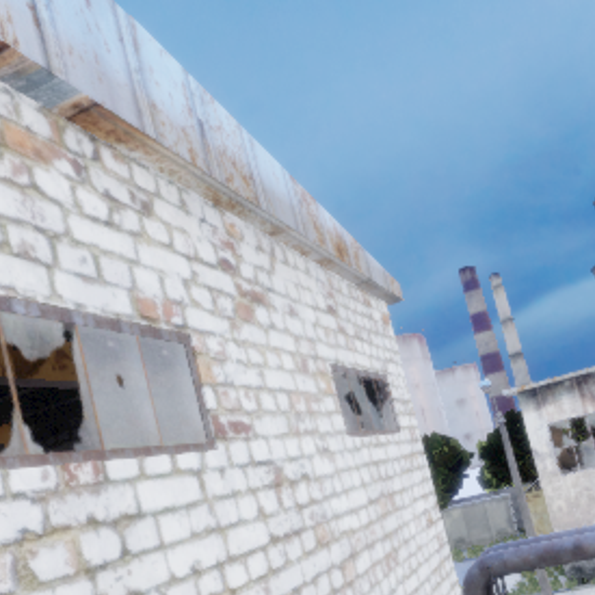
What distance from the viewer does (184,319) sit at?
622cm

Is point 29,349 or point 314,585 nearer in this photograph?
point 314,585

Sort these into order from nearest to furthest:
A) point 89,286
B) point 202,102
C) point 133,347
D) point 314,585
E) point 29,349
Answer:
point 89,286 < point 314,585 < point 202,102 < point 29,349 < point 133,347

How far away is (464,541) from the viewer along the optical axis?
5121cm

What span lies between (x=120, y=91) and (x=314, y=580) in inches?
189

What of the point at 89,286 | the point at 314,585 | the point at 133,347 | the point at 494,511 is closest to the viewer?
the point at 89,286

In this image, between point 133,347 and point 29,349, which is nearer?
point 29,349

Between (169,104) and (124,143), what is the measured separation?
769mm

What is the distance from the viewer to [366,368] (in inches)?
433

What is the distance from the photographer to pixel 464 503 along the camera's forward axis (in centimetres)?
5321

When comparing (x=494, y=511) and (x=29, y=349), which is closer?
(x=29, y=349)

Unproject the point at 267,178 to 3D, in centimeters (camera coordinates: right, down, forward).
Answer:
(-32, -129, 854)

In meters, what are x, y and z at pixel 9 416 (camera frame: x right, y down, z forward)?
(-5.91, 2.57, 14.49)

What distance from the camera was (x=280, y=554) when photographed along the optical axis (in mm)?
6263

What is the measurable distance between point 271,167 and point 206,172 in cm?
196

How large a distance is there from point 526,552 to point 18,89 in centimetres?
1359

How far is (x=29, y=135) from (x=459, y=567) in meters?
45.1

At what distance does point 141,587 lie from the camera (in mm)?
4392

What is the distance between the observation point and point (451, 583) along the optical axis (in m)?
11.7

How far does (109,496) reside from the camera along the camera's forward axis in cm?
446

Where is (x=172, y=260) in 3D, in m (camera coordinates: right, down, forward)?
(-1.09, -0.26, 6.38)

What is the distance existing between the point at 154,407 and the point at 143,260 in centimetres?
968

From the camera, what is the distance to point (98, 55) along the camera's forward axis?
5.82 meters
